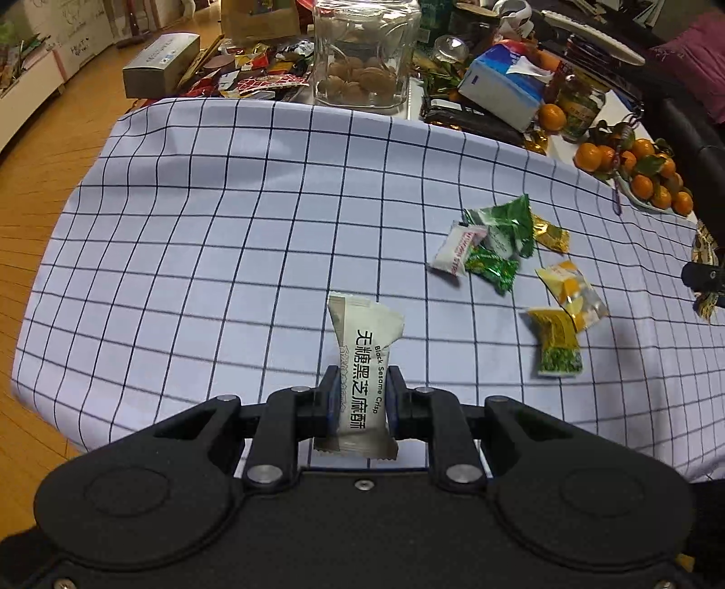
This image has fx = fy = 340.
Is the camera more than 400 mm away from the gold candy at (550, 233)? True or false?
false
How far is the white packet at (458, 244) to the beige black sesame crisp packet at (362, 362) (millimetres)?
185
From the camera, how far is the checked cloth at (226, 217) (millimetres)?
309
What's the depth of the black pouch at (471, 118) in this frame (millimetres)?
373
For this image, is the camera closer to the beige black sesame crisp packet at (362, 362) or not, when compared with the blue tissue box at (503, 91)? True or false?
true
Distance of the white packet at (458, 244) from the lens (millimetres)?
290
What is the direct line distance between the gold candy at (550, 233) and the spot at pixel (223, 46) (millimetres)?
599
